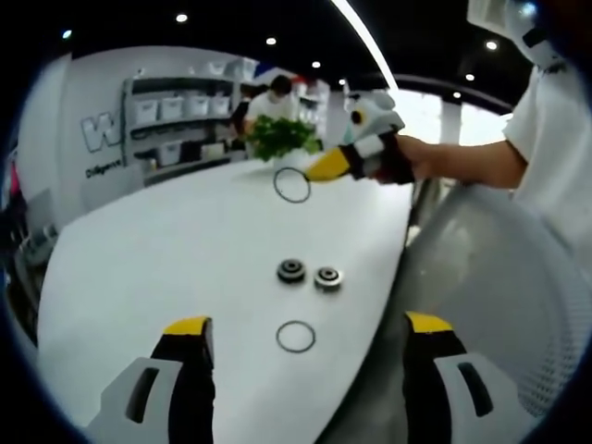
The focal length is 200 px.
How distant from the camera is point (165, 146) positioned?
1.724 metres

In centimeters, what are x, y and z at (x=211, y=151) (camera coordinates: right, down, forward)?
(-120.4, -100.6, 226.1)

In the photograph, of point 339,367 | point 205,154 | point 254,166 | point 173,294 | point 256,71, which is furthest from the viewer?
point 256,71

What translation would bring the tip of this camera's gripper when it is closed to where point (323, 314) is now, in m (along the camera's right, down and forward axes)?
(0.023, 0.051, 0.117)

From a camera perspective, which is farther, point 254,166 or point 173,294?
point 254,166

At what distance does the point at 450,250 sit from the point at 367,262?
148 millimetres

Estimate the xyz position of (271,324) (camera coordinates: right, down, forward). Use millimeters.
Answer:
(-38, 116, 215)

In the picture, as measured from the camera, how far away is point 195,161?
2015mm

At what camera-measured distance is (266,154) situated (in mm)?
893

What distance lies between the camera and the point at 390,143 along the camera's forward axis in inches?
8.44

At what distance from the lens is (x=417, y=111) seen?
3.700m

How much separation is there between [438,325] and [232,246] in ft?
1.168

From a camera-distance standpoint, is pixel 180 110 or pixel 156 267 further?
pixel 180 110

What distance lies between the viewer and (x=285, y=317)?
22.5cm

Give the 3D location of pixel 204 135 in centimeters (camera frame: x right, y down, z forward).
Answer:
(-142.7, -134.2, 239.4)

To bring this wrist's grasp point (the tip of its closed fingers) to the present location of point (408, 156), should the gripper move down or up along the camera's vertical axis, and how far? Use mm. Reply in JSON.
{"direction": "up", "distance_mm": 159}

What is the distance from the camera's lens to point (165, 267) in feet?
0.948

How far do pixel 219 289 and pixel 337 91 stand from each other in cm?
565.0

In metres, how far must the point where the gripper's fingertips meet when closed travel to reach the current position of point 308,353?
0.101

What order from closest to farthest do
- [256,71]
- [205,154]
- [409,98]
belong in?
[205,154]
[256,71]
[409,98]

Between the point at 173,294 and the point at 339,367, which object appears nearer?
the point at 339,367

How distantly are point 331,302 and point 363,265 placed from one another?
10.7 centimetres

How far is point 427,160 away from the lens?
23.2 cm

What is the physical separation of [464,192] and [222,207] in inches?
23.31

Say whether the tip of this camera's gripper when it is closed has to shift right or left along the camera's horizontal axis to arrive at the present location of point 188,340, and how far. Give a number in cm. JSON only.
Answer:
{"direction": "left", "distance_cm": 5.9}

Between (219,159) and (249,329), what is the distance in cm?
289.8

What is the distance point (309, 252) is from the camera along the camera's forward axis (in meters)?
0.354
